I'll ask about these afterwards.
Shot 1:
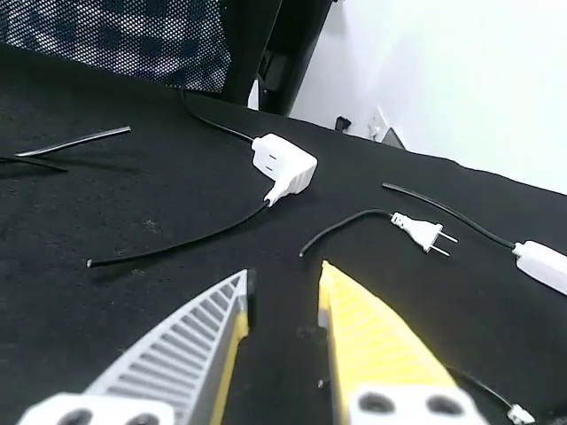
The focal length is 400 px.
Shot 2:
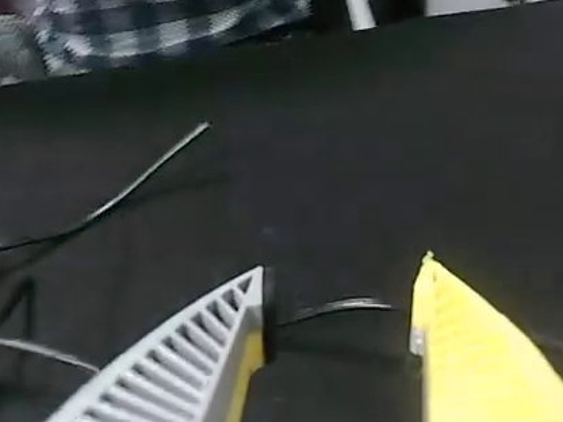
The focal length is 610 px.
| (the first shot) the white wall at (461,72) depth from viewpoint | 113.5 cm |
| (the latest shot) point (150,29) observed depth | 55.2 cm |
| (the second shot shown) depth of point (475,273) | 26.2 cm |
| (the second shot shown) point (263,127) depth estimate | 36.1 cm |
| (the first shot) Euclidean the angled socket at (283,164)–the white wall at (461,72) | 103.4 cm |
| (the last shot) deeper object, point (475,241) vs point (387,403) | point (475,241) |
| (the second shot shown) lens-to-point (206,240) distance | 29.9 cm |
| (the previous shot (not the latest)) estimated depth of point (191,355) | 9.4 cm |
